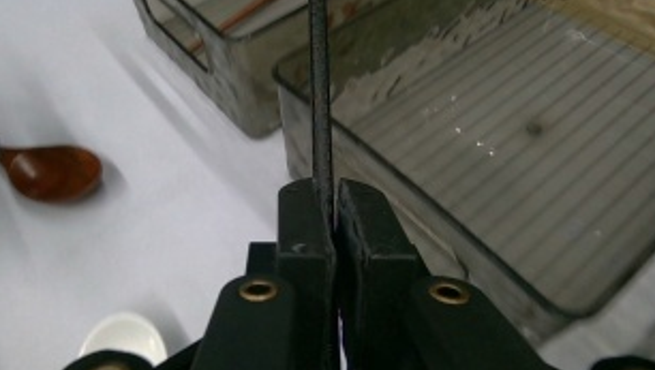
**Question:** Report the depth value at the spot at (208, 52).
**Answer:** It's about 25.1 cm away.

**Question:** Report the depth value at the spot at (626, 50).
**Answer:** It's about 32.4 cm away.

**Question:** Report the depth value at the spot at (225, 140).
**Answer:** It's about 28.4 cm away.

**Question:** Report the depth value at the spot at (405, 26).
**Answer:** It's about 26.4 cm away.

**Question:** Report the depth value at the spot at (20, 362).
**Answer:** It's about 20.6 cm away.

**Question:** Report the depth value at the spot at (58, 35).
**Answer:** It's about 34.8 cm away.

